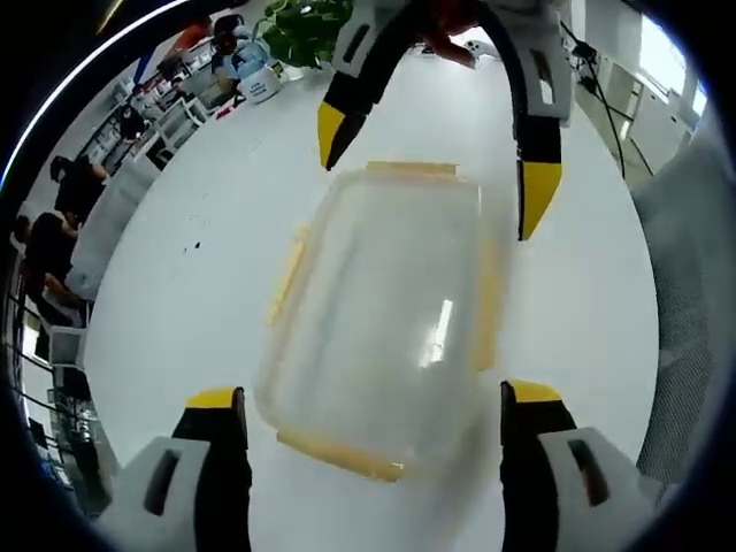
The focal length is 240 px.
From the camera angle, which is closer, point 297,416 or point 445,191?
point 297,416

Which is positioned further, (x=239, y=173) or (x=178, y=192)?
(x=178, y=192)

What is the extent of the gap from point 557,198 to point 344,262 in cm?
23.4

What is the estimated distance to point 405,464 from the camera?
135mm

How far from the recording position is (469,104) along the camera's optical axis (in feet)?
0.964

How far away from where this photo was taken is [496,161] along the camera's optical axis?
230 millimetres

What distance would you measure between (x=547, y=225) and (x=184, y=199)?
23.23 inches

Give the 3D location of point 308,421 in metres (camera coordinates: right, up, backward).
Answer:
(-0.050, -0.114, -0.161)

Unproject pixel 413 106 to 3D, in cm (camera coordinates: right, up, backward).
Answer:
(6.4, 26.6, -31.2)

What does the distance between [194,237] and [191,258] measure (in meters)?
0.040

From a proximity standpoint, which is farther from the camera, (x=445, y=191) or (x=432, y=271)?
(x=445, y=191)

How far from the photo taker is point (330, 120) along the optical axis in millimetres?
134

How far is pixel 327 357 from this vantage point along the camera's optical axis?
0.597ft

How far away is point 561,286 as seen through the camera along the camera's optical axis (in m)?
0.161

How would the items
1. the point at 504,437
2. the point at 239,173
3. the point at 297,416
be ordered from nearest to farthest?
the point at 504,437, the point at 297,416, the point at 239,173

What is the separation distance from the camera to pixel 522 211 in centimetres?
11.3

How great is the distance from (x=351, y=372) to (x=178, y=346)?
8.99 inches

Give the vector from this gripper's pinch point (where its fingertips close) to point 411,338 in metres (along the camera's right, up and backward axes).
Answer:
(0.031, 0.004, -0.050)

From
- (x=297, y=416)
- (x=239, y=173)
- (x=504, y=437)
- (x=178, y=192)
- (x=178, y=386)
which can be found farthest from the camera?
(x=178, y=192)

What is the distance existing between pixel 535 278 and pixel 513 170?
132 millimetres

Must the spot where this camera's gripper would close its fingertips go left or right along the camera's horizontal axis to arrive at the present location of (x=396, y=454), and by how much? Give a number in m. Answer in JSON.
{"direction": "right", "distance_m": 0.019}

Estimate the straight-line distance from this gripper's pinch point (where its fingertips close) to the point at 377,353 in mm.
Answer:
51

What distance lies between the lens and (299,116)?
378mm

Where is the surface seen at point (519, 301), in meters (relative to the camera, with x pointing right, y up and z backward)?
(0.116, -0.021, -0.166)

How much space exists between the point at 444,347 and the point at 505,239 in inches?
4.28

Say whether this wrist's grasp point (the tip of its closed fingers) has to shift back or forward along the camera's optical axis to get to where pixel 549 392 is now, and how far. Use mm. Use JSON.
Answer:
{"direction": "back", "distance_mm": 46}

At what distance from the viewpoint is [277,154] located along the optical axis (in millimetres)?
328
